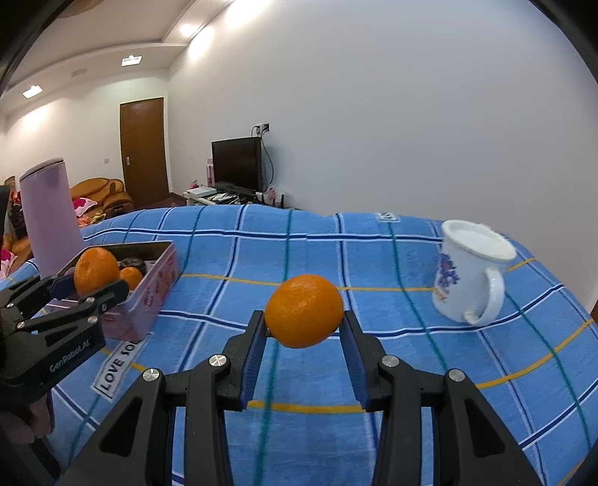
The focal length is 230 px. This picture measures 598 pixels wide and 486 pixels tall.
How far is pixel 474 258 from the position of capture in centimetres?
18.2

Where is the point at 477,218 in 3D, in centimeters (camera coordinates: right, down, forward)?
(85.4, -19.0, 86.4)

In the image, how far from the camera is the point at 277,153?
65.06 inches

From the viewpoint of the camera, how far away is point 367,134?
44.17 inches

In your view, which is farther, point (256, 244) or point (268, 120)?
point (268, 120)

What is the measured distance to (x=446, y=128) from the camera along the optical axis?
32.02 inches

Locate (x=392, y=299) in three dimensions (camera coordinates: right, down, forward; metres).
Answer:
(0.110, 0.051, 0.263)

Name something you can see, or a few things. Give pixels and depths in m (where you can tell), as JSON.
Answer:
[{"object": "black television", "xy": [237, 165], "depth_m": 1.810}, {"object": "white printed enamel mug", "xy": [471, 269], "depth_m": 0.188}, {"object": "blue checked towel-like cloth", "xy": [374, 262], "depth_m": 0.309}, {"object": "brown wooden door", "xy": [143, 150], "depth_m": 3.140}, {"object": "orange sofa", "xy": [101, 194]}]

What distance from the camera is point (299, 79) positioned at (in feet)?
4.105

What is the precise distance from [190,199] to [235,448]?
8.455 ft

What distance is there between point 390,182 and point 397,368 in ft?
4.094

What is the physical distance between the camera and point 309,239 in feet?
1.070

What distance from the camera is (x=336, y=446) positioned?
116 mm

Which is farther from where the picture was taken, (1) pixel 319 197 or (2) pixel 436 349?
(1) pixel 319 197

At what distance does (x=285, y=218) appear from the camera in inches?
13.69

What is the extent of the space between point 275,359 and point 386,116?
4.154ft

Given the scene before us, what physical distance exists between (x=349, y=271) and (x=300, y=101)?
150.1 cm

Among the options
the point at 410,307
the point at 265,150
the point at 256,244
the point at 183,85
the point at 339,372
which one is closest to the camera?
the point at 339,372
